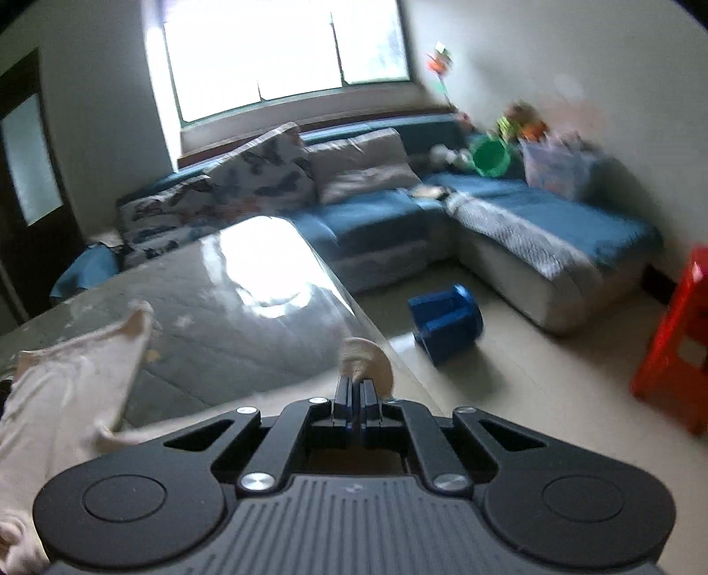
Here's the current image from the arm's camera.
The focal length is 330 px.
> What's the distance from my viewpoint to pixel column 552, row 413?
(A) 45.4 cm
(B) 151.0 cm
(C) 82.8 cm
(C) 82.8 cm
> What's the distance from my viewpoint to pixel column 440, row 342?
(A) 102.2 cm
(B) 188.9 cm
(A) 102.2 cm
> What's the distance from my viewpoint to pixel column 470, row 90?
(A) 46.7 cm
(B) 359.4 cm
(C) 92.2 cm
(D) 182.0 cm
(D) 182.0 cm
